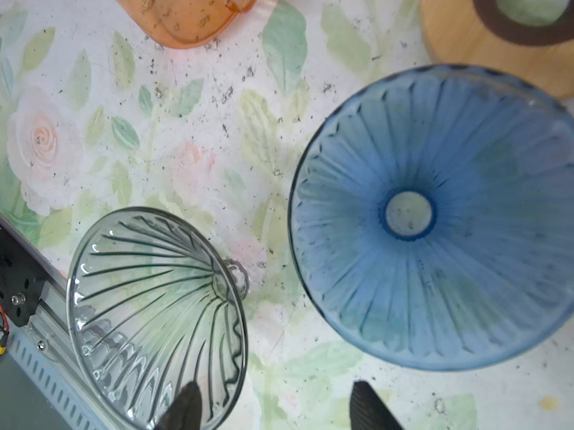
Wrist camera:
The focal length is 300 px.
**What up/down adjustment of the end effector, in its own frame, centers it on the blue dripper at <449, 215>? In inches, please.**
Up 1.1 in

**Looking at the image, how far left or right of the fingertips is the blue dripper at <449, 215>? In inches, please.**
Right 3.5 in

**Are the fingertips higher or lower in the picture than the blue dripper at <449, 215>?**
Lower

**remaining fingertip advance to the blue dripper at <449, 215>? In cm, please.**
7.1 cm

